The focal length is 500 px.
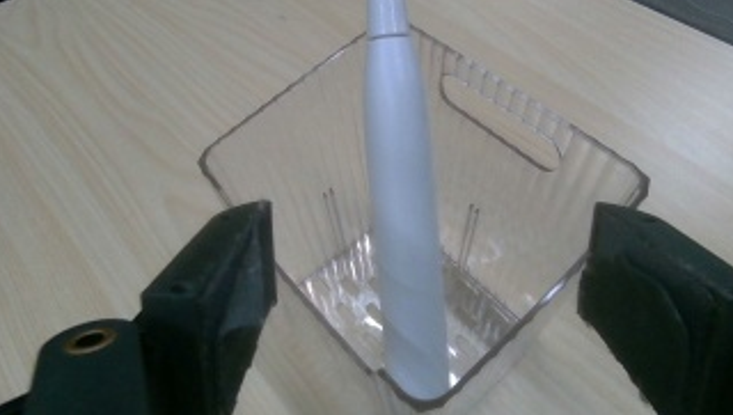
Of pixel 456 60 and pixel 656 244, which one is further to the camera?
pixel 456 60

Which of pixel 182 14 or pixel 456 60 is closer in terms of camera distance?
pixel 456 60

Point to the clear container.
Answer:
[278,131]

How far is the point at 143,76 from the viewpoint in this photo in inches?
13.75

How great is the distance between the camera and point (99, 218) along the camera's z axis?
0.928 ft

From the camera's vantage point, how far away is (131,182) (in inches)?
11.66

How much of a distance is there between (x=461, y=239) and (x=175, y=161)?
0.590 feet

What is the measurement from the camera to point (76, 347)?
64 millimetres

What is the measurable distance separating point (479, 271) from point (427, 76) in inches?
3.95

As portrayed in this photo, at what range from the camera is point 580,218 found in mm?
162

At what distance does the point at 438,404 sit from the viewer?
11.5 cm

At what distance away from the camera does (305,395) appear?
222 millimetres

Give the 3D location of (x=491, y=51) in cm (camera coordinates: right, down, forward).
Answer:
(8.7, -10.8, 34.0)

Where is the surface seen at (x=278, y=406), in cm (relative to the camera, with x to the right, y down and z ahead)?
(-3.8, 8.7, 22.0)

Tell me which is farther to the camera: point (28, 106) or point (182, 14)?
point (182, 14)

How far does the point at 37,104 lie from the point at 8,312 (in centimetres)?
15.5

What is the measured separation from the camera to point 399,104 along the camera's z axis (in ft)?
0.534

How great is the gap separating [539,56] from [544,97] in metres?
0.040
